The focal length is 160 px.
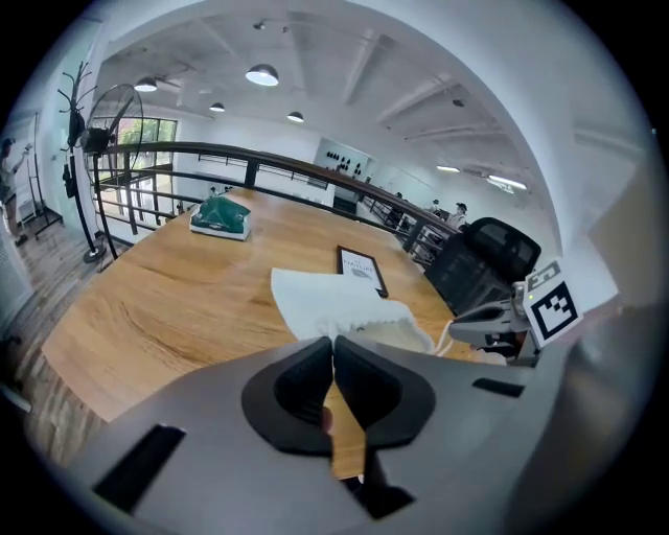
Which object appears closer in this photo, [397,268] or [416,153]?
[397,268]

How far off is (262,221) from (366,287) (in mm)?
429

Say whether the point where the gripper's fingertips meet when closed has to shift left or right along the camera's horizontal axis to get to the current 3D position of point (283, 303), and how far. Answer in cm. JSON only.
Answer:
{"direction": "left", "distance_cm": 10.1}

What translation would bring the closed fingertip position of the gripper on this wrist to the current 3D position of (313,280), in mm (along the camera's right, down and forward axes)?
(-50, -14, 239)

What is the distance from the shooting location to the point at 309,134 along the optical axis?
482.9cm

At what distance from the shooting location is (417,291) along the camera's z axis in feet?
1.723

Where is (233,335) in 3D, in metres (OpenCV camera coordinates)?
(-0.152, 0.113, 0.208)

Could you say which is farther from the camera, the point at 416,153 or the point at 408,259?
the point at 416,153

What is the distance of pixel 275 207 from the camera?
0.697 metres

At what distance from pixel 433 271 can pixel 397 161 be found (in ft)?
22.076

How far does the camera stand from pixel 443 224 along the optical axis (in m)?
1.119

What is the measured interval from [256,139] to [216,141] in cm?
165.7

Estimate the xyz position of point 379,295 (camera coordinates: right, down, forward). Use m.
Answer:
(0.131, 0.089, 0.417)

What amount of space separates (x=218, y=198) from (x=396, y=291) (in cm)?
59.3

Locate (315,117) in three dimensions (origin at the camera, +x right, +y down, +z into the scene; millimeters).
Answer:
(-590, -5100, 4354)

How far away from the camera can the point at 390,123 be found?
4332mm

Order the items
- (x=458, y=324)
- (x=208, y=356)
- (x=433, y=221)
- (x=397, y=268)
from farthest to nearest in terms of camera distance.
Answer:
(x=433, y=221), (x=397, y=268), (x=458, y=324), (x=208, y=356)

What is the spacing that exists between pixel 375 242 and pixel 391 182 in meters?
6.671

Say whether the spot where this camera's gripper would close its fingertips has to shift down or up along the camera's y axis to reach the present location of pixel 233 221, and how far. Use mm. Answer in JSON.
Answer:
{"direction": "up", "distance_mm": 165}

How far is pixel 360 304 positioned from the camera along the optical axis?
0.334 metres

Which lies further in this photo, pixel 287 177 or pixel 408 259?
pixel 287 177

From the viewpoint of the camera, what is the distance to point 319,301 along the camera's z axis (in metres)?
0.309

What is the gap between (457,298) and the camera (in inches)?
21.18

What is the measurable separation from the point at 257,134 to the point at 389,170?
17.560ft

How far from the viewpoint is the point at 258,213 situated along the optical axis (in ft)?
1.908

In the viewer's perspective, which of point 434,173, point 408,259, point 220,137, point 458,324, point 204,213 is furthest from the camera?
point 434,173

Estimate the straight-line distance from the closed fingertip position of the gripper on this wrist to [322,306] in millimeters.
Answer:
196
